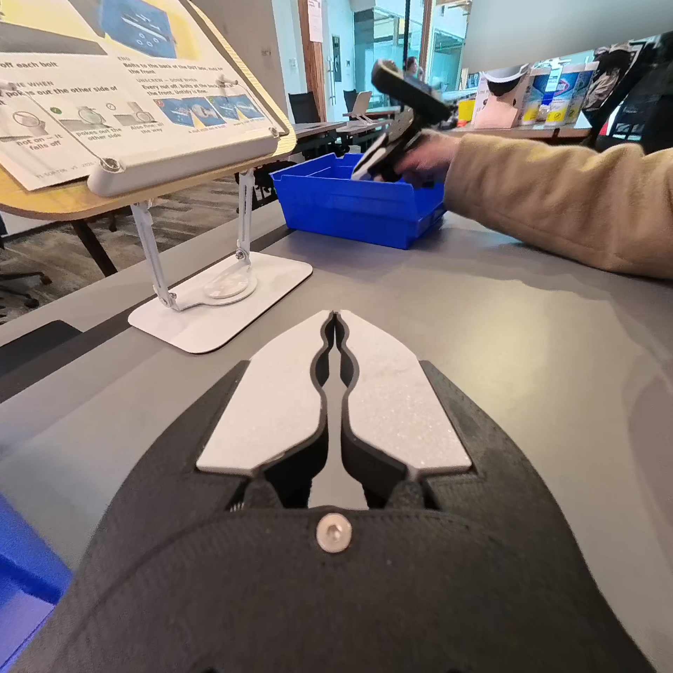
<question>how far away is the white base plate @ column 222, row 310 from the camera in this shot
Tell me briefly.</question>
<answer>Estimated at 369 millimetres.</answer>
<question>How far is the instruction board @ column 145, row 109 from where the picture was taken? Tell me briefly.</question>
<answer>Maybe 266 millimetres.</answer>
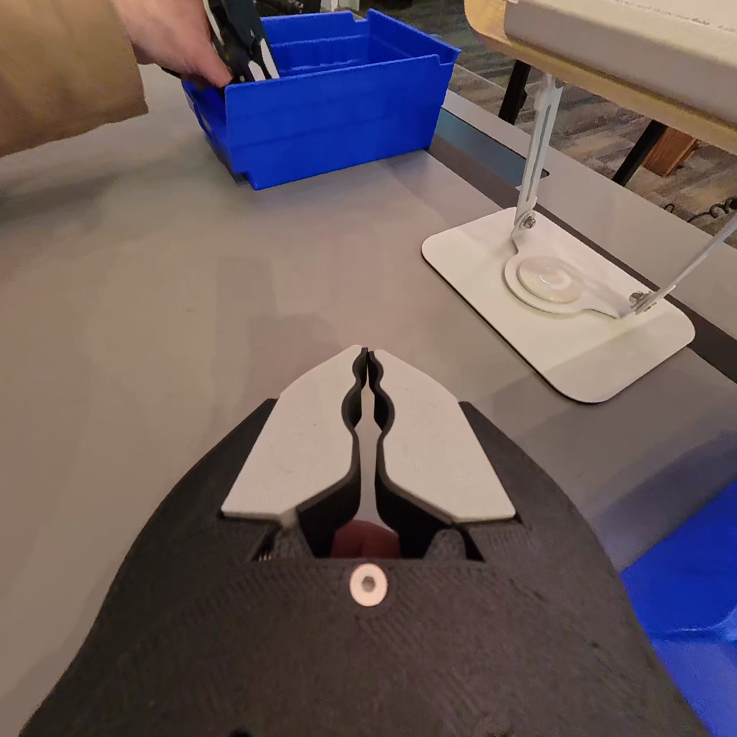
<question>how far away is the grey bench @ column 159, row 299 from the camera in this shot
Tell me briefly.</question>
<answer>Estimated at 279 millimetres.</answer>
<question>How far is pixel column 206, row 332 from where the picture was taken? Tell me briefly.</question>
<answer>Maybe 262 millimetres.</answer>
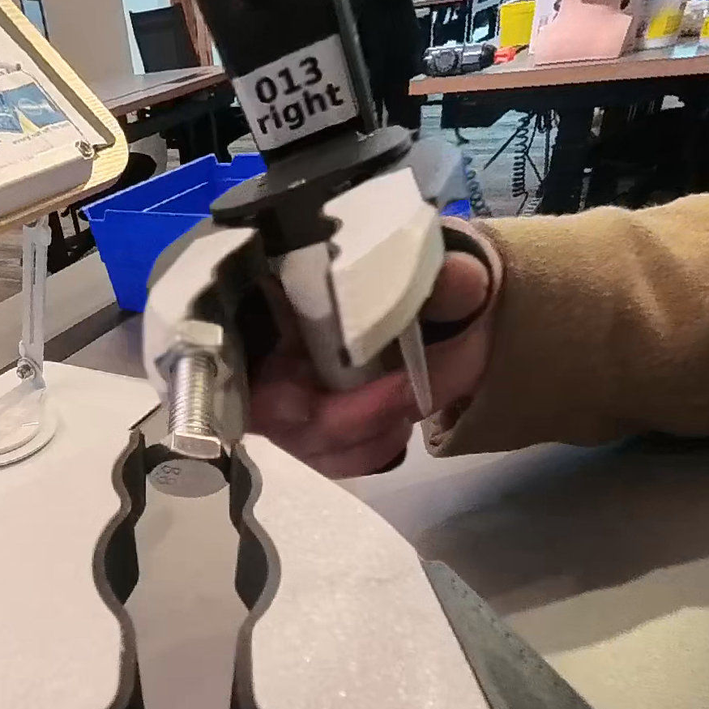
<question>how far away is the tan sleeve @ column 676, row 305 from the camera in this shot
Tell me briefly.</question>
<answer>Estimated at 368 millimetres.</answer>
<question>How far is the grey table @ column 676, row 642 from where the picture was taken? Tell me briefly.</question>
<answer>Maybe 296 millimetres.</answer>
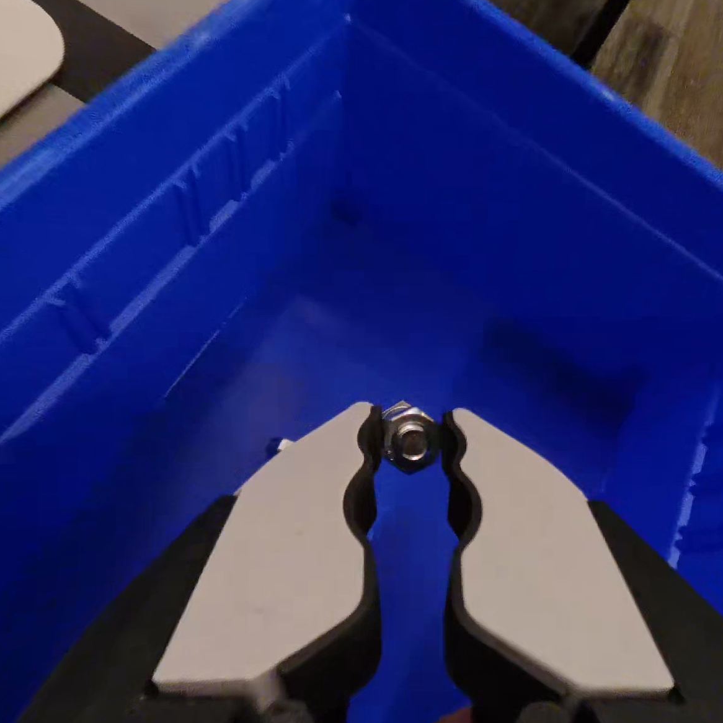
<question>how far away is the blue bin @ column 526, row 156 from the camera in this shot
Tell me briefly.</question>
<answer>Estimated at 194 millimetres.</answer>
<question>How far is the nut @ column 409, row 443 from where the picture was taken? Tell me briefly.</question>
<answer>Maybe 133 millimetres.</answer>
